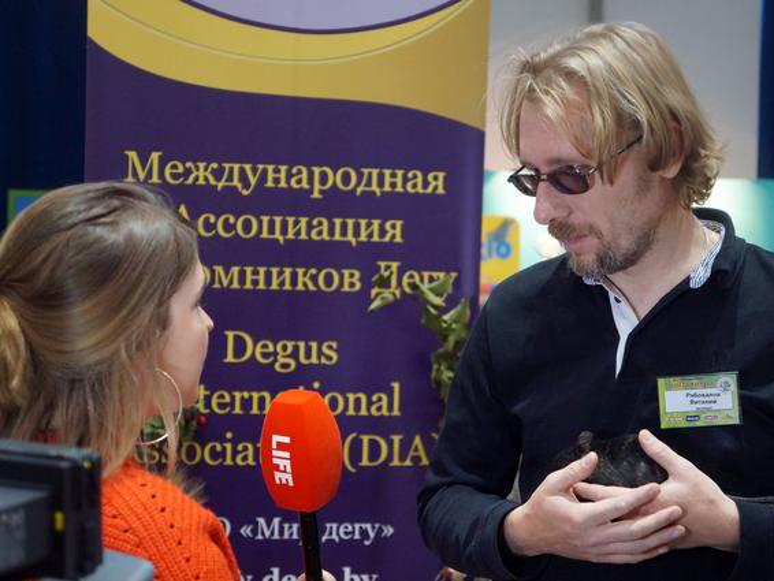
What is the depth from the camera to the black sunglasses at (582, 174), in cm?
156.3
